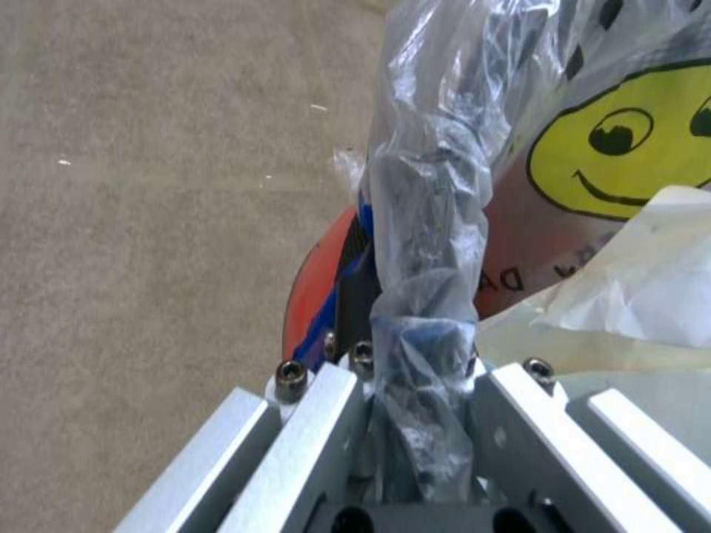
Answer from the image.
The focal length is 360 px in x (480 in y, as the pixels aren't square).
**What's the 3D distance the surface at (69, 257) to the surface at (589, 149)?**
590 millimeters

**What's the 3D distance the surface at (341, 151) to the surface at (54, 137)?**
495 millimeters

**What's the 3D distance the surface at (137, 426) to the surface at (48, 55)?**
523 millimeters

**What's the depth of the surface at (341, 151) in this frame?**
784 millimeters

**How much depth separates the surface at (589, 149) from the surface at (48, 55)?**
434 millimeters

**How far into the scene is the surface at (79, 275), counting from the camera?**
480 millimeters

